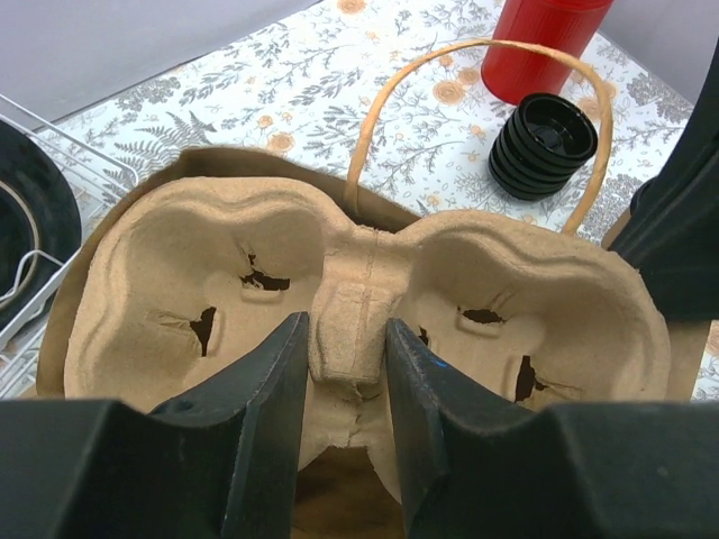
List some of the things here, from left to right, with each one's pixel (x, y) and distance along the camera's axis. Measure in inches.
1. black pan: [38, 208]; 14.8 in
2. white wire dish rack: [87, 170]; 19.8 in
3. black ribbed plastic cup: [546, 139]; 17.7 in
4. red plastic cup: [567, 26]; 17.6 in

